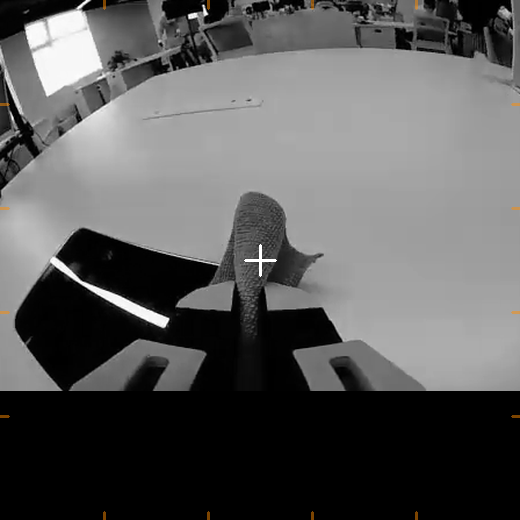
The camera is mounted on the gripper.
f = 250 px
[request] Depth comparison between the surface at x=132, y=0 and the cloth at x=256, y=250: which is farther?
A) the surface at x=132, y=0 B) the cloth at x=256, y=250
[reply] A)
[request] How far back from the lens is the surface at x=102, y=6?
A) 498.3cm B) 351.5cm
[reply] B)
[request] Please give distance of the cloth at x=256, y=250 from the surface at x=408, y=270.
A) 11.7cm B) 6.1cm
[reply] A)
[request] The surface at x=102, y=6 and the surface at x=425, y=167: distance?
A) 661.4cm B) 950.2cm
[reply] A)
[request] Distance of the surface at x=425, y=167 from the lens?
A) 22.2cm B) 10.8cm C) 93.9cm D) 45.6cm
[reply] A)
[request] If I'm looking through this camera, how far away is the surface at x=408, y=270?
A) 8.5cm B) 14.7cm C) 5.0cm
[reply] B)
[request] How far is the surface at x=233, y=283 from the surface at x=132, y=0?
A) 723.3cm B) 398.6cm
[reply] A)
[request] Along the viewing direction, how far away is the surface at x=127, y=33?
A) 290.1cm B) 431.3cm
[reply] B)
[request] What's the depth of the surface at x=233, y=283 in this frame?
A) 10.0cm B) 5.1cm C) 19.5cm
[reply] A)
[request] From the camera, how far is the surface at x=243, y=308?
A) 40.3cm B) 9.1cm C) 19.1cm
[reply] B)
